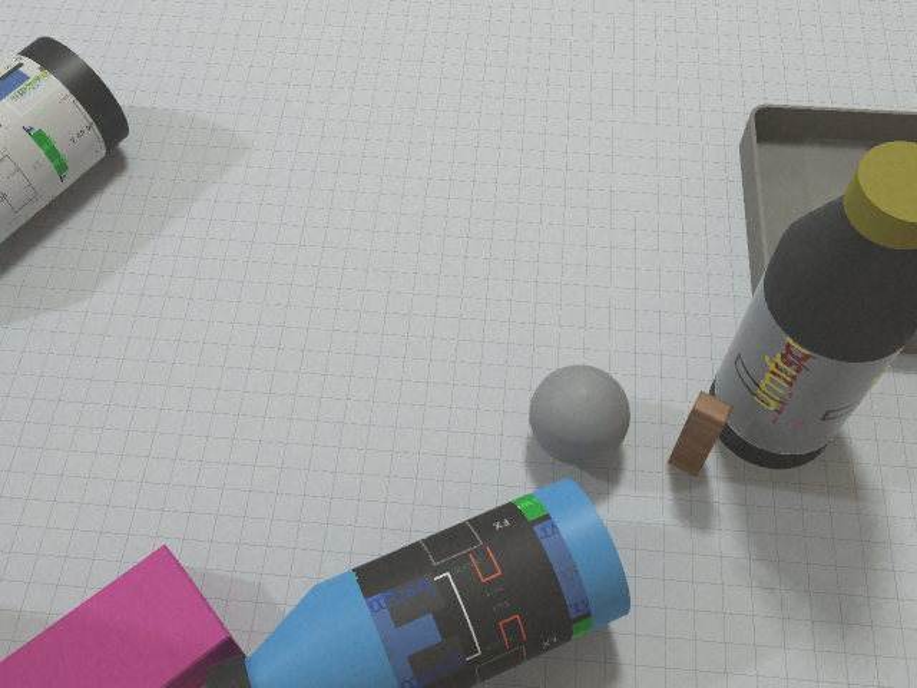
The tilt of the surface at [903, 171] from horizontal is 0°.
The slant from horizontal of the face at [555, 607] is 44°.
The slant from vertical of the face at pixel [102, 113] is 18°.
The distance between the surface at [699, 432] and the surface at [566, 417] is 2 inches.
